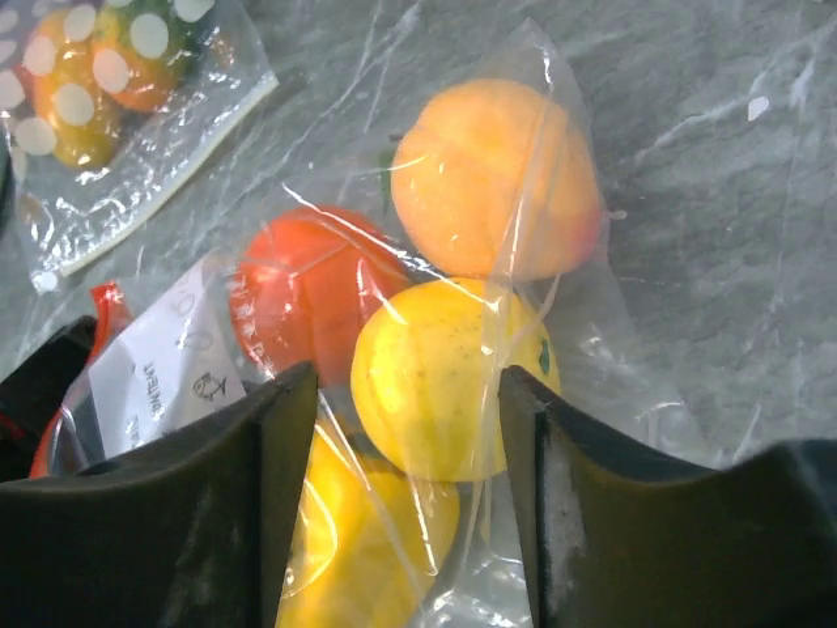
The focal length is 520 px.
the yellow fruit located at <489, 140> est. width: 78 mm.
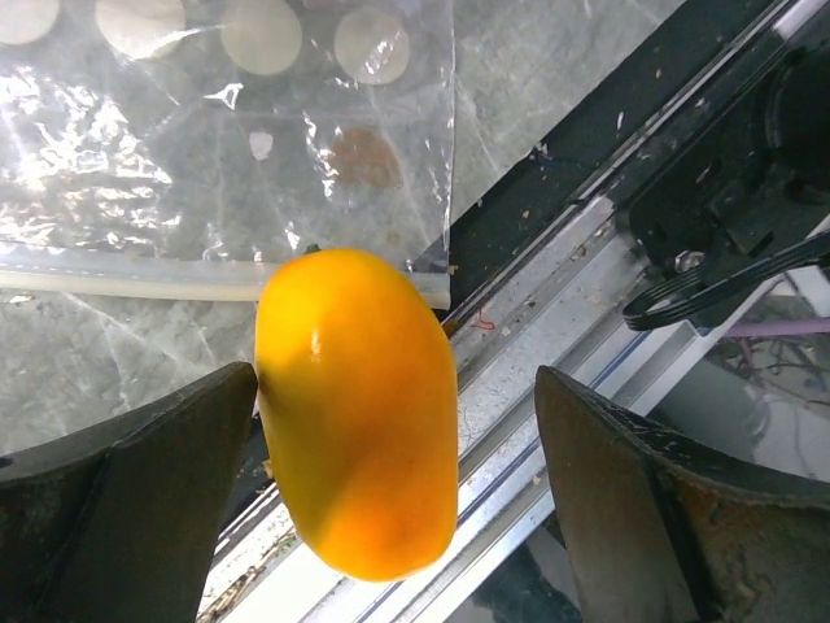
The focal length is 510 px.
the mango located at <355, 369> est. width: 57 mm.
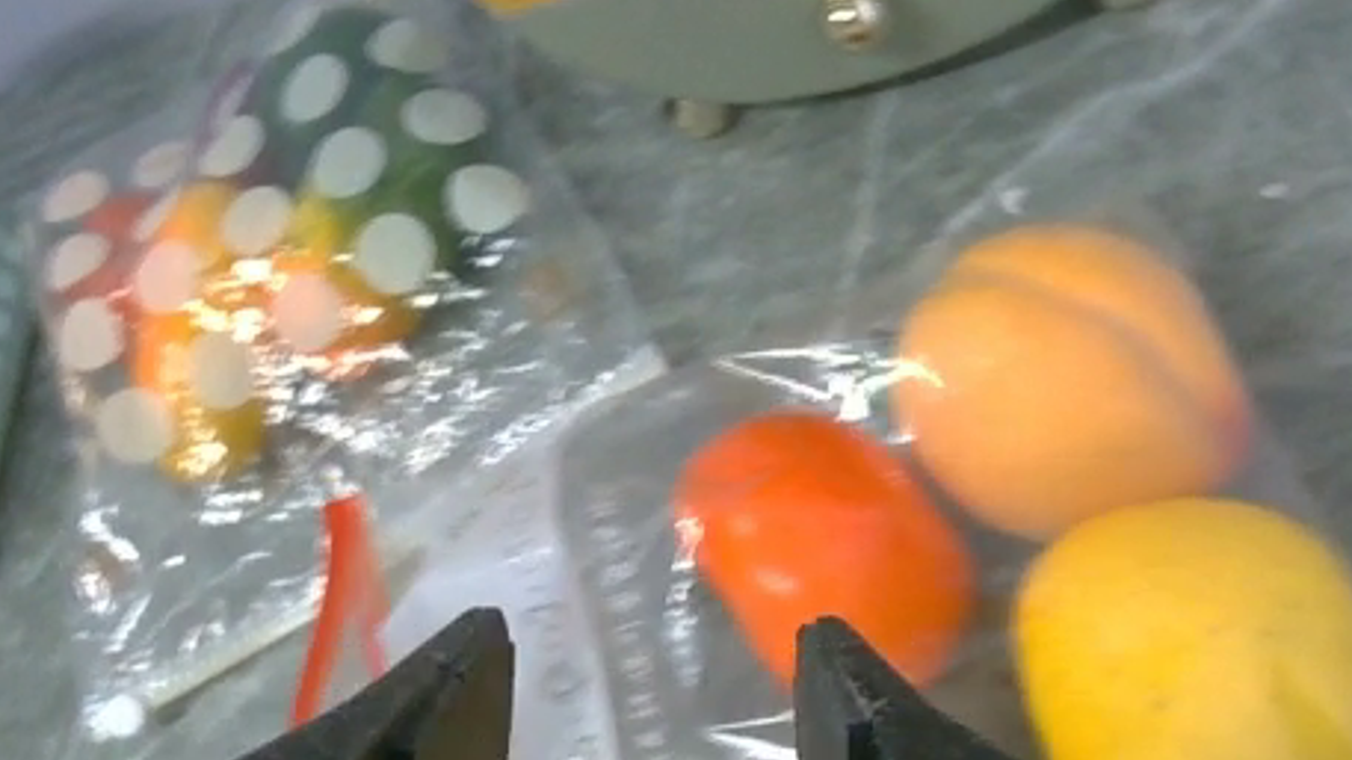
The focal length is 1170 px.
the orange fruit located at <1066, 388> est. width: 76 mm.
